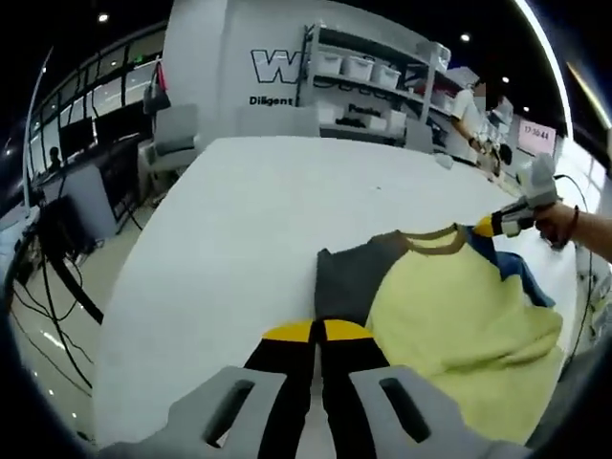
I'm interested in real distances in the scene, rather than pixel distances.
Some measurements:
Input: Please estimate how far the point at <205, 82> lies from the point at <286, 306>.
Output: ~239.4 cm.
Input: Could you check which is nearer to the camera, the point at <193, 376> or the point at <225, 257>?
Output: The point at <193, 376>.
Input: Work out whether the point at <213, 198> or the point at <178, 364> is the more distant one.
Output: The point at <213, 198>.
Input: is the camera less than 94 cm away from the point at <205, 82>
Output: Nope.
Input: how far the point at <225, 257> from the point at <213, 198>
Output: ~16.6 cm.
